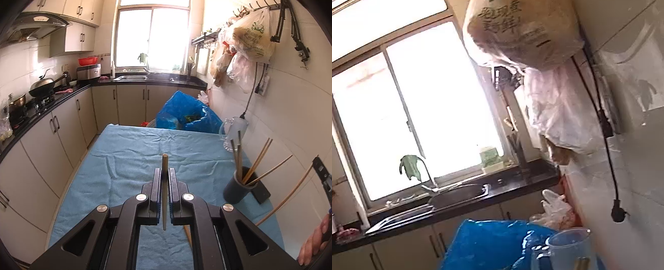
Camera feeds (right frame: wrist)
- Check whether the distance from the camera to the spot at pixel (436, 3) is below 1 m. Reply YES or NO.
= NO
- Is it more than 0.6 m from the camera to the spot at pixel (555, 220)? Reply YES or NO.
= YES
- Find the depth of the spot at pixel (349, 26). I need it in metres. Round it.
= 2.2
- How long would a straight line from the spot at pixel (616, 146) to the spot at pixel (598, 10) be (metres)? Round it.
= 0.3
- Give me the depth of the spot at pixel (598, 10). I need it in metres. Round it.
= 0.5
- Give me the direct distance from the spot at pixel (349, 26) to the spot at pixel (436, 3). I need it in metres. Round it.
= 0.7
- Distance of the spot at pixel (616, 146) from the lens (metres)? Round it.
= 0.7
- How far off is the spot at pixel (497, 88) from whoever took this picture (metres)? Round it.
= 2.0
